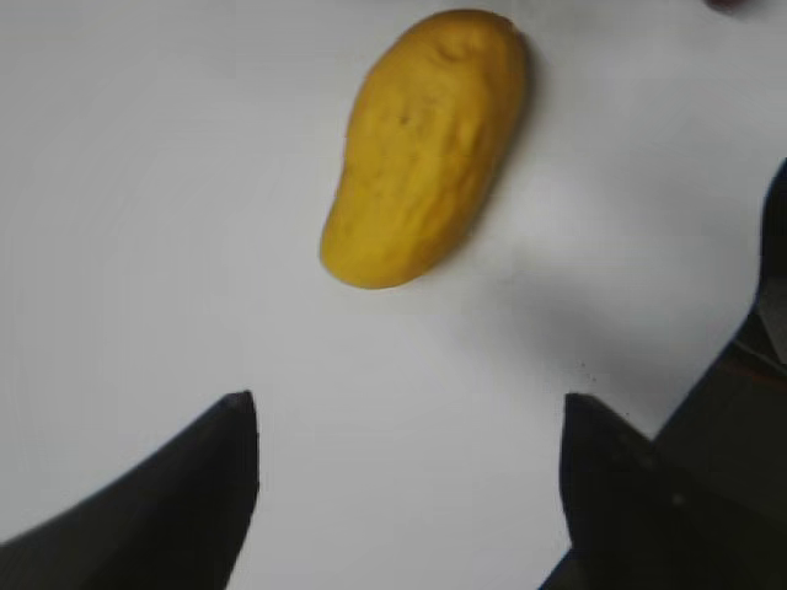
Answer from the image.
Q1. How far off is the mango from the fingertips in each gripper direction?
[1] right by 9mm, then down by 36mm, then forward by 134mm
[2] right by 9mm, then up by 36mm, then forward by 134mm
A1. 2

